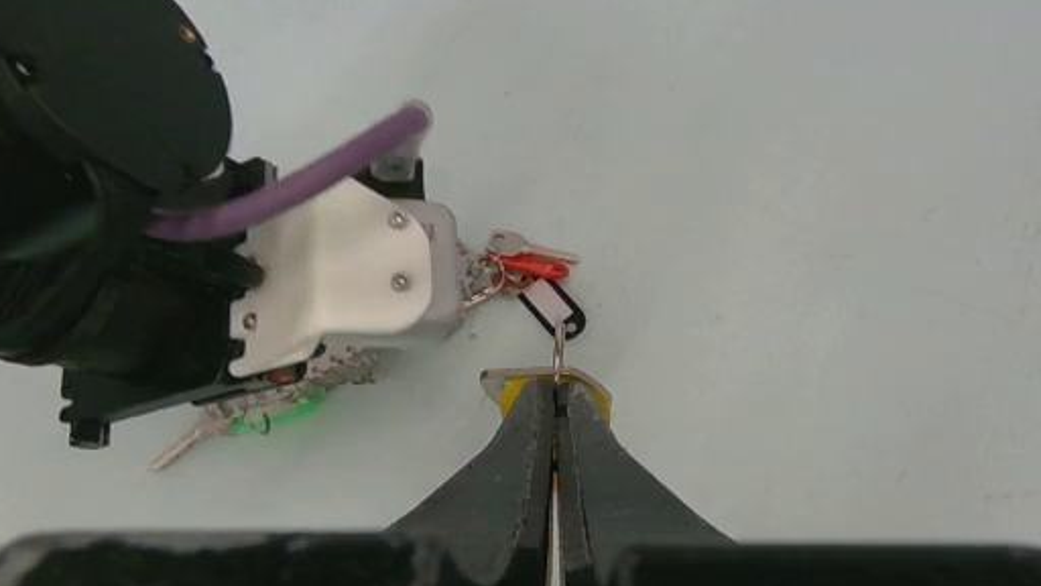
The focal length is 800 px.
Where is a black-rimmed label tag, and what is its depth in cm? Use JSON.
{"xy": [549, 304], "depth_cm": 44.0}
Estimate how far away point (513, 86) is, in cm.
52.5
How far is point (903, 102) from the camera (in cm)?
50.3
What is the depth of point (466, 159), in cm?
49.6
